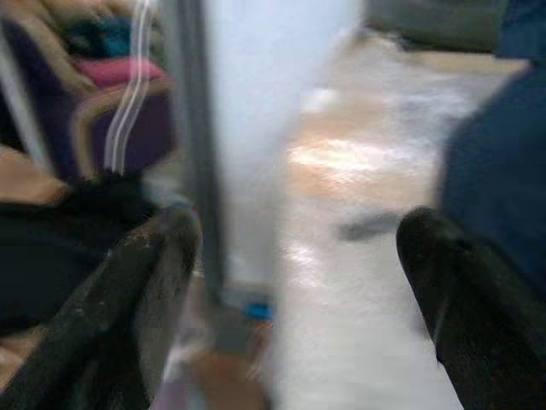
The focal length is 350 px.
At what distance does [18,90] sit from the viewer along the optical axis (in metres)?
0.936

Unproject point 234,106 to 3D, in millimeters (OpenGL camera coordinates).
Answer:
(-93, 215, -760)

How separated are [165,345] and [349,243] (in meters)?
0.216

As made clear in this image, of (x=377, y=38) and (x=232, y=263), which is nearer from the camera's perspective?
(x=377, y=38)

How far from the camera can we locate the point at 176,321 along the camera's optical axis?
8.3 cm

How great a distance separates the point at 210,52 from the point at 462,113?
57.7 cm

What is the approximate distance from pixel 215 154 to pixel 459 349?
0.795m

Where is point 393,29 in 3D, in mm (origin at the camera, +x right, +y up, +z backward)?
(165, 247, -487)

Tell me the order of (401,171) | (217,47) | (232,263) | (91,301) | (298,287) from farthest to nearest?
(232,263), (217,47), (298,287), (401,171), (91,301)

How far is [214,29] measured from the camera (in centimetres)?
68.1

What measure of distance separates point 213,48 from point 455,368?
0.739 m

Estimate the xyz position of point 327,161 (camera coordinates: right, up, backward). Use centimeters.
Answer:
(3.9, 3.3, -26.9)

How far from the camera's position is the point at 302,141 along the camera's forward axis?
0.933 ft

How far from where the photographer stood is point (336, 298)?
299 millimetres

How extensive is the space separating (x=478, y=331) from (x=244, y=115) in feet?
2.436

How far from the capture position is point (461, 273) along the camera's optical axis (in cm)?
7.1

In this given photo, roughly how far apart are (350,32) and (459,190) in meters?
0.416

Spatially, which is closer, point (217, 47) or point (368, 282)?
point (368, 282)

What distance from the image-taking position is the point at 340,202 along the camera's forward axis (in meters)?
0.268

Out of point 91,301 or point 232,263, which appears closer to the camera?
point 91,301

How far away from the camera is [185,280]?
0.090 metres

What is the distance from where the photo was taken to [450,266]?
0.074m

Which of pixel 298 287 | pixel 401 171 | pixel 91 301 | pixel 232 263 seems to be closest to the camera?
pixel 91 301
